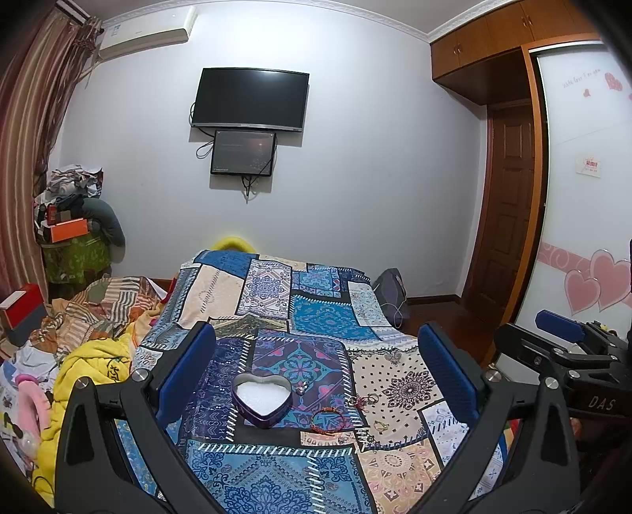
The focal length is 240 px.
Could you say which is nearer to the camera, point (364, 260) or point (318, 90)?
point (318, 90)

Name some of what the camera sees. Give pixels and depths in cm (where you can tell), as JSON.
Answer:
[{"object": "gold ring", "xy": [381, 425]}, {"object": "TV", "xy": [249, 99], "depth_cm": 127.1}, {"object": "purple heart-shaped tin", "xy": [262, 399], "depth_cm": 32.6}, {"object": "yellow cloth", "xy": [94, 363]}, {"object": "wooden door", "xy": [505, 206], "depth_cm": 158.0}, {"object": "patchwork bedspread", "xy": [327, 316], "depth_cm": 79.2}]

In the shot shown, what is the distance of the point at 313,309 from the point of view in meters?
0.812

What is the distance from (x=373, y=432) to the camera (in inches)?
12.08

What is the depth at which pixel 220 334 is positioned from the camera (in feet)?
1.759

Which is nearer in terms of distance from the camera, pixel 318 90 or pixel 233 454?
pixel 233 454

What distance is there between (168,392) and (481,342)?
6.961ft

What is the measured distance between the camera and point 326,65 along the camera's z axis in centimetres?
135.0

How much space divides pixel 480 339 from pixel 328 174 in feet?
5.828

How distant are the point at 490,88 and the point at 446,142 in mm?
702

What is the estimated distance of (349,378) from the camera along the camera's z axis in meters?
0.429

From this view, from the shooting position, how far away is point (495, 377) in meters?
0.062

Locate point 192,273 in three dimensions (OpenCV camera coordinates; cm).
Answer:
(-43.0, 6.4, 75.7)

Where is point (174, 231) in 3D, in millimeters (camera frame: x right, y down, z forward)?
(-981, -157, 1467)

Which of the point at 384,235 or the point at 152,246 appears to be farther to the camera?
the point at 384,235

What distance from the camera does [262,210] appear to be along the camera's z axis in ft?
5.165

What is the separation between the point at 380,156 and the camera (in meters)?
1.635

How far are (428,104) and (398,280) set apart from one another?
149.4 centimetres
